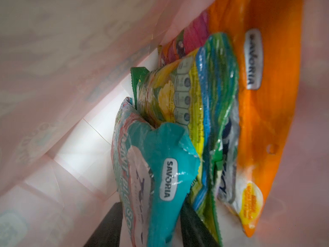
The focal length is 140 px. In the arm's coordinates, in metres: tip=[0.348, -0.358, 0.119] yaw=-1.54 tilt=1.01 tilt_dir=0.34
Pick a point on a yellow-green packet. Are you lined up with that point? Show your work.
Yellow-green packet: pixel (187, 92)
Where the gripper would land, going straight down: (149, 209)
Error right in the image ≈ 0.038 m
Error up in the image ≈ 0.061 m
Image right, in the arm's axes = (cos(yaw), sin(yaw)) = (cos(-1.54), sin(-1.54)) = (0.031, -1.000)
Image up, in the arm's axes = (-sin(yaw), cos(yaw)) = (1.000, 0.031)
Move = error right · image right + error up · image up = 0.038 · (0.031, -1.000) + 0.061 · (1.000, 0.031) = (0.062, -0.036) m
Goal = tip + move = (0.348, -0.358) + (0.062, -0.036) = (0.410, -0.394) m
Length of the move = √(0.062² + (-0.036)²) = 0.072 m
Lined up (within 0.02 m)? 0.072 ≥ 0.02, so no
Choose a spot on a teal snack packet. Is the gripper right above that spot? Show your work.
Teal snack packet: pixel (161, 160)
Where the gripper would land, going straight down: (149, 209)
Error right in the image ≈ 0.020 m
Error up in the image ≈ 0.021 m
Image right, in the arm's axes = (cos(yaw), sin(yaw)) = (cos(-1.54), sin(-1.54)) = (0.031, -1.000)
Image up, in the arm's axes = (-sin(yaw), cos(yaw)) = (1.000, 0.031)
Move = error right · image right + error up · image up = 0.020 · (0.031, -1.000) + 0.021 · (1.000, 0.031) = (0.022, -0.019) m
Goal = tip + move = (0.348, -0.358) + (0.022, -0.019) = (0.370, -0.377) m
Length of the move = √(0.022² + (-0.019)²) = 0.029 m
Lined up (within 0.02 m)? 0.029 ≥ 0.02, so no
